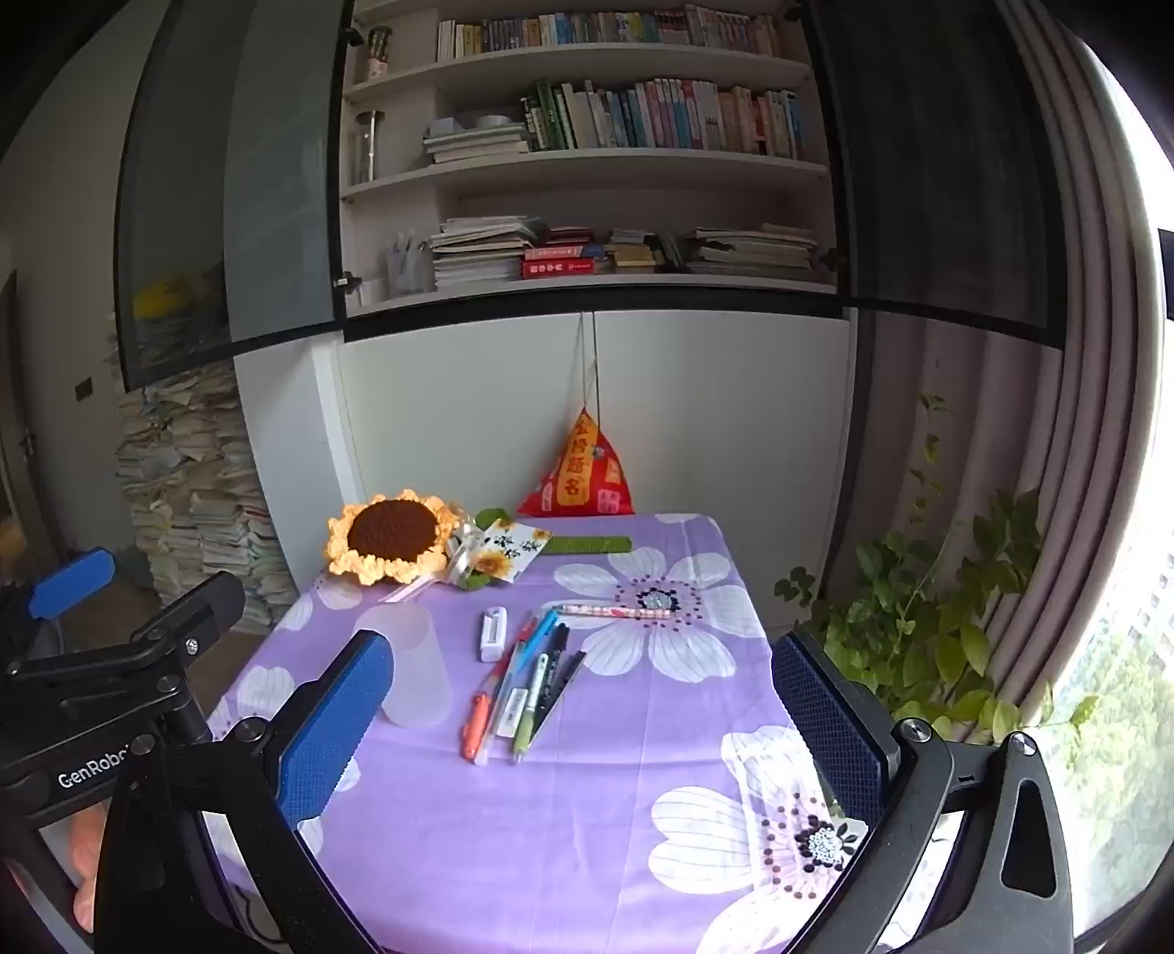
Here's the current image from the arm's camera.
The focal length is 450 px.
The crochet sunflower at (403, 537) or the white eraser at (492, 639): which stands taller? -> the crochet sunflower
